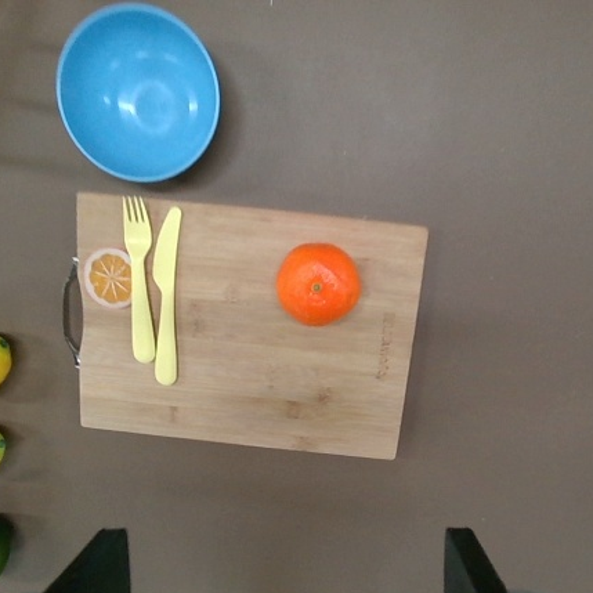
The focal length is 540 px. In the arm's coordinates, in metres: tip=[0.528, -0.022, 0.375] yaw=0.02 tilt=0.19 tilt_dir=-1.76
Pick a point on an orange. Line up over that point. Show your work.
Orange: at (319, 282)
Where the gripper would land: (323, 311)
Gap right in the picture: about -0.002 m
Gap up in the picture: about 0.026 m
Picture right, in the arm's axes = (cos(yaw), sin(yaw)) = (cos(0.02), sin(0.02)) = (1.000, 0.020)
Picture up, in the arm's axes = (-sin(yaw), cos(yaw)) = (-0.020, 1.000)
Move = gap right * picture right + gap up * picture up = -0.002 * (1.000, 0.020) + 0.026 * (-0.020, 1.000) = (-0.003, 0.026) m
New position = tip + move = (0.528, -0.022) + (-0.003, 0.026) = (0.525, 0.004) m
Length of the move = sqrt((-0.003)^2 + 0.026^2) = 0.026 m
Lined up before moving (within 0.02 m)? 0.026 >= 0.02, so no
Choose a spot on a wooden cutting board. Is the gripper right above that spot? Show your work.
Wooden cutting board: at (267, 380)
Where the gripper would land: (323, 311)
Gap right in the picture: about -0.060 m
Gap up in the picture: about -0.082 m
Picture right, in the arm's axes = (cos(yaw), sin(yaw)) = (cos(0.02), sin(0.02)) = (1.000, 0.020)
Picture up, in the arm's axes = (-sin(yaw), cos(yaw)) = (-0.020, 1.000)
Move = gap right * picture right + gap up * picture up = -0.060 * (1.000, 0.020) + (-0.082) * (-0.020, 1.000) = (-0.058, -0.083) m
New position = tip + move = (0.528, -0.022) + (-0.058, -0.083) = (0.470, -0.105) m
Length of the move = sqrt((-0.058)^2 + (-0.083)^2) = 0.101 m
Lined up (within 0.02 m)? 0.101 >= 0.02, so no
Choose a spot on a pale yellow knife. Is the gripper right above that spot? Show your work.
Pale yellow knife: at (169, 235)
Where the gripper would land: (323, 311)
Gap right in the picture: about -0.146 m
Gap up in the picture: about 0.064 m
Picture right, in the arm's axes = (cos(yaw), sin(yaw)) = (cos(0.02), sin(0.02)) = (1.000, 0.020)
Picture up, in the arm's axes = (-sin(yaw), cos(yaw)) = (-0.020, 1.000)
Move = gap right * picture right + gap up * picture up = -0.146 * (1.000, 0.020) + 0.064 * (-0.020, 1.000) = (-0.147, 0.061) m
New position = tip + move = (0.528, -0.022) + (-0.147, 0.061) = (0.381, 0.039) m
Length of the move = sqrt((-0.147)^2 + 0.061^2) = 0.159 m
Lined up (within 0.02 m)? 0.159 >= 0.02, so no
